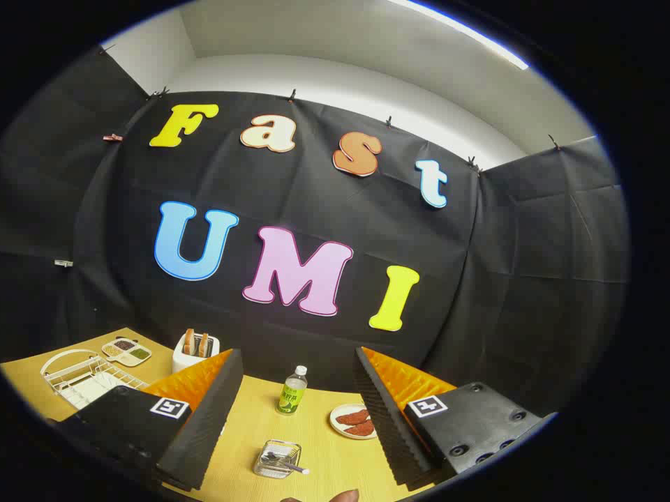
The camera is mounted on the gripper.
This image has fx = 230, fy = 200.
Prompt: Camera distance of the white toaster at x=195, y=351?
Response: Around 45.9 centimeters.

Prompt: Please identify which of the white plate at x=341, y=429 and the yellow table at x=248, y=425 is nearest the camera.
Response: The yellow table.

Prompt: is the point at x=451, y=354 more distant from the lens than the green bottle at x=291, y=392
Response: Yes.

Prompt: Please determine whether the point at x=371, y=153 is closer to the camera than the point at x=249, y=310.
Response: No.

